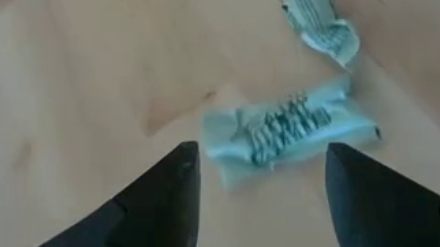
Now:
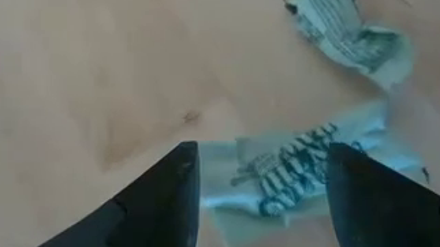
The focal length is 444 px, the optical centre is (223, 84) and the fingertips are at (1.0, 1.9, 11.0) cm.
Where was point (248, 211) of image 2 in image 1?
[242, 160]
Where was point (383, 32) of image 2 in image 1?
[342, 24]
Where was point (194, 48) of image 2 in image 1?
[213, 43]
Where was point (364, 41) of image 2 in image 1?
[331, 32]
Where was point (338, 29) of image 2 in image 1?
[314, 23]
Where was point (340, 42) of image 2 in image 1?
[315, 34]
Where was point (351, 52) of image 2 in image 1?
[322, 41]
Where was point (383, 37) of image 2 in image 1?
[343, 28]
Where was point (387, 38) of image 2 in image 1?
[345, 29]
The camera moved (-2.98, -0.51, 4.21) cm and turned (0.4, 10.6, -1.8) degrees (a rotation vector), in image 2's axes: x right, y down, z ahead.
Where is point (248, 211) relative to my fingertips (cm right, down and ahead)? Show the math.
In image 1: (242, 160)
Lens distortion: small
With the camera's turn undone = (242, 160) rotated by (-0.4, -10.6, 1.8) degrees = (157, 163)
Parallax in x = 157 - 248 = -91 px
Pixels from centre = 157 - 223 = -66 px
Depth = (focal length * move right - pixels from centre * move ahead) / parallax = (444 * (-2.98) - (-66) * 4.21) / (-91) = (-1323.12 - (-277.86)) / (-91) = -1045.26 / (-91) = 11.5 cm
Right of the camera = (x - centre x) * depth / focal length = (248 - 223) * 11.5 / 444 = 0.6 cm
Down from the camera = (y - centre y) * depth / focal length = (211 - 84) * 11.5 / 444 = 3.3 cm
From the fingertips = (right, down, depth) - fingertips = (0.6, 3.3, 11.5) - (1.0, 1.9, 11.0) = (-0.4, 1.4, 0.5) cm
Between the fingers? maybe
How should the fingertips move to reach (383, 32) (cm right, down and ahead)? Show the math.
In image 1: (342, 24)
Lens distortion: small
With the camera's turn undone = (342, 24) rotated by (-0.4, -10.6, 1.8) degrees = (259, 31)
Parallax in x = 259 - 383 = -124 px
Pixels from centre = 259 - 223 = 36 px
Depth = (focal length * move right - pixels from centre * move ahead) / parallax = (444 * (-2.98) - 36 * 4.21) / (-124) = (-1323.12 - 151.56) / (-124) = -1474.68 / (-124) = 11.9 cm
Right of the camera = (x - centre x) * depth / focal length = (383 - 223) * 11.9 / 444 = 4.3 cm
Down from the camera = (y - centre y) * depth / focal length = (32 - 84) * 11.9 / 444 = -1.4 cm
From the fingertips = (right, down, depth) - fingertips = (4.3, -1.4, 11.9) - (1.0, 1.9, 11.0) = (3.3, -3.3, 0.9) cm
Between the fingers? no
